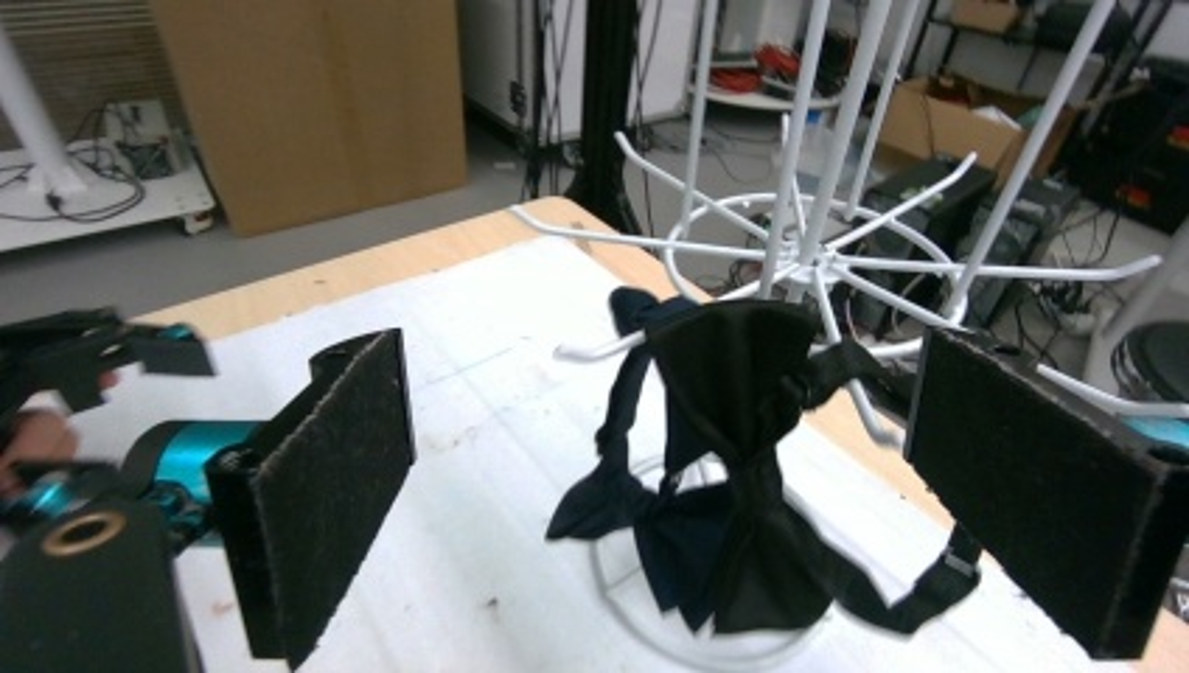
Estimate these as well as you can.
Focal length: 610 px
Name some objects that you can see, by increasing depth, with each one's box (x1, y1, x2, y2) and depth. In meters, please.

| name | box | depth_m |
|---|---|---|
| black computer tower | [836, 157, 996, 336] | 1.432 |
| black computer tower | [956, 179, 1080, 328] | 1.464 |
| cardboard box | [151, 0, 466, 236] | 1.705 |
| cardboard box | [881, 76, 1082, 185] | 2.285 |

